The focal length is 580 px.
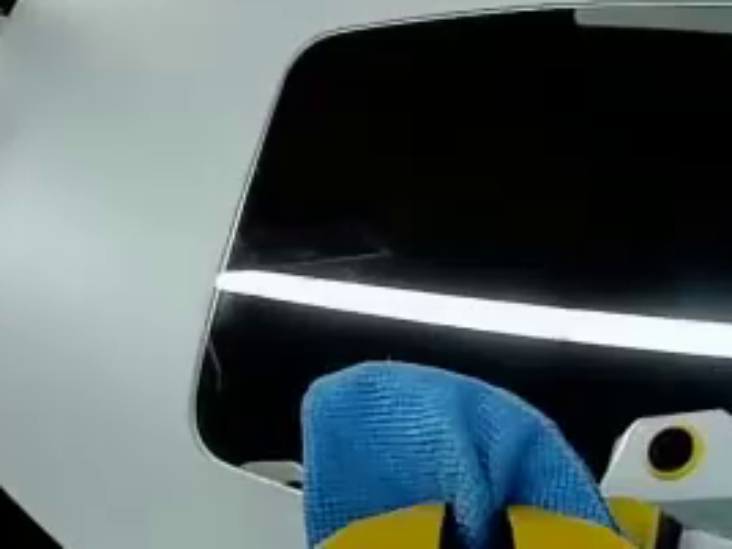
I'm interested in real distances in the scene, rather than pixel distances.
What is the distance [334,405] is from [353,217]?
72 mm

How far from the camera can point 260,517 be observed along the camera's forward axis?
166 mm

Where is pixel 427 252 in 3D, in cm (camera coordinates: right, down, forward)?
(1.7, -0.6, 16.1)

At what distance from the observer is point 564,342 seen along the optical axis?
5.29 inches

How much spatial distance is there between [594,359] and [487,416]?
0.04 m

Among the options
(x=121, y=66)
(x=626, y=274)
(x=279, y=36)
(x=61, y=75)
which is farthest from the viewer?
(x=61, y=75)

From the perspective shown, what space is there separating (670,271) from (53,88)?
397 millimetres

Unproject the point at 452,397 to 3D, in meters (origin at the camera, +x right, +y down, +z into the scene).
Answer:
(0.017, 0.025, 0.113)

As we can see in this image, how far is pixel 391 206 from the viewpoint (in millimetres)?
172

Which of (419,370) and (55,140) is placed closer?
(419,370)

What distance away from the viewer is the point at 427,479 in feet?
0.35

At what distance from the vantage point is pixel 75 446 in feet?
0.73

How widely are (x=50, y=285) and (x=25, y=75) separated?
9.94 inches

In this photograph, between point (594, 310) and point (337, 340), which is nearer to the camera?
point (594, 310)

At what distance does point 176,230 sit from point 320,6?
0.11 m

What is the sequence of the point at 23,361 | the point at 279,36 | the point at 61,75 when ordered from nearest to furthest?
the point at 279,36 → the point at 23,361 → the point at 61,75

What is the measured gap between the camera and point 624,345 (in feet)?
0.41

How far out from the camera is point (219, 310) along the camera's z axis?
19.6 centimetres

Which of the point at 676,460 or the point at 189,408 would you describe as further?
the point at 189,408

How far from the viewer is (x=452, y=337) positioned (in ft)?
0.49

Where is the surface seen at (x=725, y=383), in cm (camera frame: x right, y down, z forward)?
(8.1, 2.6, 11.2)

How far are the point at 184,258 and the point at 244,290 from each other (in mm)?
40

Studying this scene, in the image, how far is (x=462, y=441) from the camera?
0.11 m
